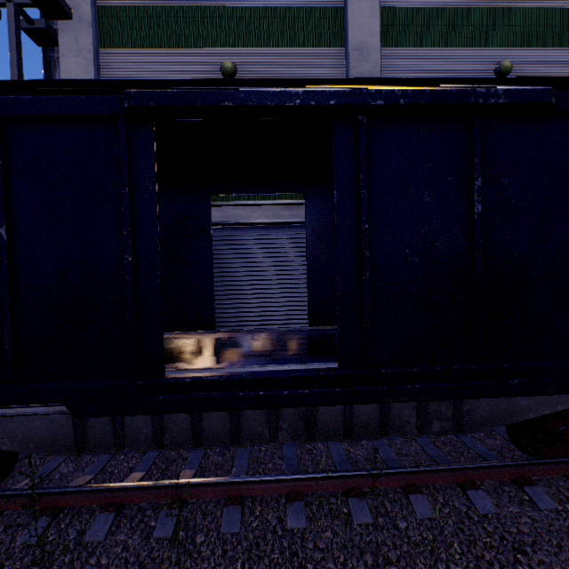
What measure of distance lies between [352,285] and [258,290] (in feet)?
18.2

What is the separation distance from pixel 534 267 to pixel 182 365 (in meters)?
4.53

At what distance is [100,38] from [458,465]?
12.7 metres

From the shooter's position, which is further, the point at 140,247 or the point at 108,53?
the point at 108,53

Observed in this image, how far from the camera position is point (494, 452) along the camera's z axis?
4.46m

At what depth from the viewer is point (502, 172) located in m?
3.35

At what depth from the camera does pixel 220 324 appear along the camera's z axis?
28.2 feet

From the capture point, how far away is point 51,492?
3586 millimetres

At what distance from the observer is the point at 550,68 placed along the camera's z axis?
856 cm

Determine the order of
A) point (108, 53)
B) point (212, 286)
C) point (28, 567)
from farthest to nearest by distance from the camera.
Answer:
point (108, 53) > point (212, 286) > point (28, 567)

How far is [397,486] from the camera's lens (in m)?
3.78

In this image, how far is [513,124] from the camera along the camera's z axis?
3.34 m

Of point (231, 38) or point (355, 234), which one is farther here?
point (231, 38)

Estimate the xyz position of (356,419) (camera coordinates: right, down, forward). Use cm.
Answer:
(89, 167, 352)

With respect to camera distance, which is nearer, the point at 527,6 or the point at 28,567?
the point at 28,567

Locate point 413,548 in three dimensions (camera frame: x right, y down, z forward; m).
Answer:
(1.37, 2.80, 3.02)

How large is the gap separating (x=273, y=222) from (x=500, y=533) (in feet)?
24.3

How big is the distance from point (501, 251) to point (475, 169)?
3.32ft

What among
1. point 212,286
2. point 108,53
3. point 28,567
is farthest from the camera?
point 108,53

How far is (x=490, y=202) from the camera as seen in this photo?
3.35 m

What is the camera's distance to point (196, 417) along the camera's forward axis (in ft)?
11.2

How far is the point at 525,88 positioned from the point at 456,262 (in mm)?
2034

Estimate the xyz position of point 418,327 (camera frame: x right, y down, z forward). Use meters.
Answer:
(1.58, 0.51, 3.36)
